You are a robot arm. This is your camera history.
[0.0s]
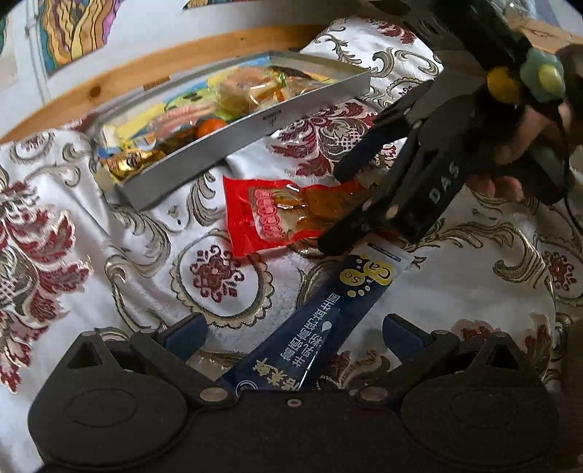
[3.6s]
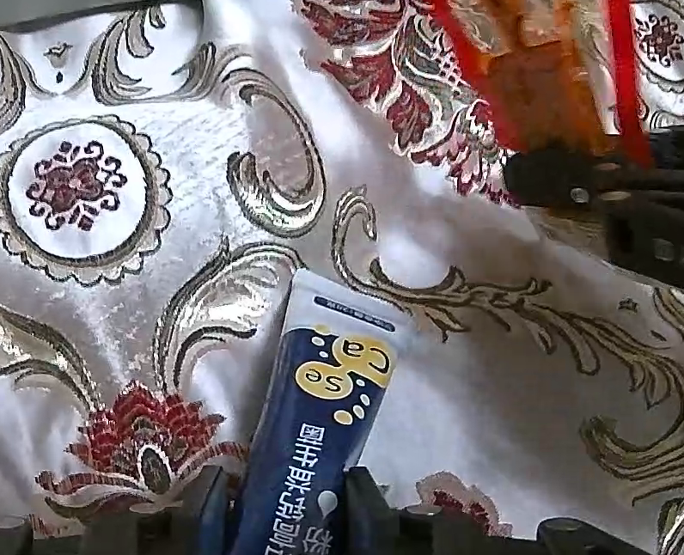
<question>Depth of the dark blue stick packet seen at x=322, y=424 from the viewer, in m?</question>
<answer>0.150 m</answer>
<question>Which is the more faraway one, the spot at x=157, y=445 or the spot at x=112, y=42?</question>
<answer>The spot at x=112, y=42</answer>
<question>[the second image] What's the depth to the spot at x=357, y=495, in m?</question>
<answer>0.122 m</answer>
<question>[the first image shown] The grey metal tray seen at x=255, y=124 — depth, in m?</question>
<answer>0.254 m</answer>
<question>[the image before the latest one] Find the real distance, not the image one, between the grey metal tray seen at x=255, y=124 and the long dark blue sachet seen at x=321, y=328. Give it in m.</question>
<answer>0.210 m</answer>
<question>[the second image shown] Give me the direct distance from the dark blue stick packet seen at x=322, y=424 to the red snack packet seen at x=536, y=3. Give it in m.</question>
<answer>0.148 m</answer>
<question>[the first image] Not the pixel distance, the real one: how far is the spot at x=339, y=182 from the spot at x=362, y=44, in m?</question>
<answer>0.341 m</answer>
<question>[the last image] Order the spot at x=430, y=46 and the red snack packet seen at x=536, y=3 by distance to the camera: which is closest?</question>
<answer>The red snack packet seen at x=536, y=3</answer>
